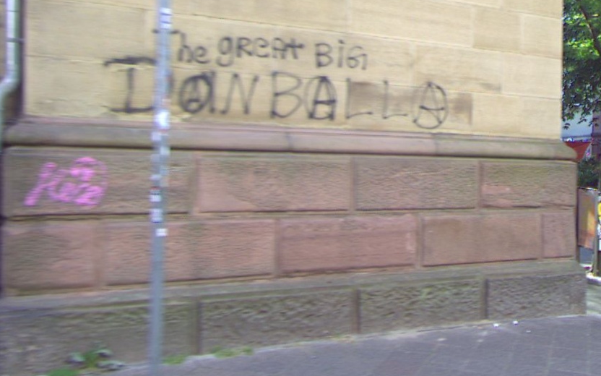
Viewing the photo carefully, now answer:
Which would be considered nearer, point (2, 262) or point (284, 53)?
point (2, 262)

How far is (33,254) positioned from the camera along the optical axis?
528 cm

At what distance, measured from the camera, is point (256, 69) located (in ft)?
19.5

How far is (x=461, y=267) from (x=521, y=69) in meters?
2.05

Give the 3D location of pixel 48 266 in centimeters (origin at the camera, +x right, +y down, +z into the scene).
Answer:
(-174, 53, 531)

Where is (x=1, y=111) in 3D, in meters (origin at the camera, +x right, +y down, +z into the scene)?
(-2.19, -0.55, 5.64)

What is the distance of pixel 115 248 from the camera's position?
542 cm

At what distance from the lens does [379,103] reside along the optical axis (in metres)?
6.40

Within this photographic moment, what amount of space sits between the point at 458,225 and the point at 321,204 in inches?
56.3

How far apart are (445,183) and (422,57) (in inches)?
45.1

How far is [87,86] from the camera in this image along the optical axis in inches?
215

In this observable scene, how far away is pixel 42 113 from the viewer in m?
5.36

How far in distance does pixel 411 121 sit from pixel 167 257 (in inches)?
97.4

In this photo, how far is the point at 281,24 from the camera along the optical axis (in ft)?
19.7

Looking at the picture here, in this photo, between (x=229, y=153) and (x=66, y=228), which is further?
(x=229, y=153)

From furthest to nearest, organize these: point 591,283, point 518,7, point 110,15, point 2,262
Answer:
point 591,283, point 518,7, point 110,15, point 2,262

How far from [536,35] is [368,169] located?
2.42 m

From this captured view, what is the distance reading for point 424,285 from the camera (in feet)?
20.8

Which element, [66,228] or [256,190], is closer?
[66,228]

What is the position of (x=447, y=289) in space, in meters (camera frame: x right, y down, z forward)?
(1.36, 0.90, 6.46)

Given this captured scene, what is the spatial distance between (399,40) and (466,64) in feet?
2.57

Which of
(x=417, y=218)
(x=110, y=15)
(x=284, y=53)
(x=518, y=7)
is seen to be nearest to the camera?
(x=110, y=15)

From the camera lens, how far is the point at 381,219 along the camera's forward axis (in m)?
6.29
